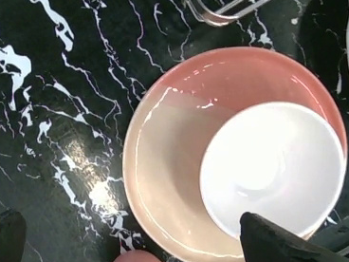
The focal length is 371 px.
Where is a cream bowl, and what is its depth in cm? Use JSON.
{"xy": [272, 180], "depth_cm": 34.8}
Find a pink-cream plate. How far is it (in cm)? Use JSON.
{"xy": [166, 176], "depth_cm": 34.6}
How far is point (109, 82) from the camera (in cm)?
33.5
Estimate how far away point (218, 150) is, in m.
0.34
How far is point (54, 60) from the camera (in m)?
0.33
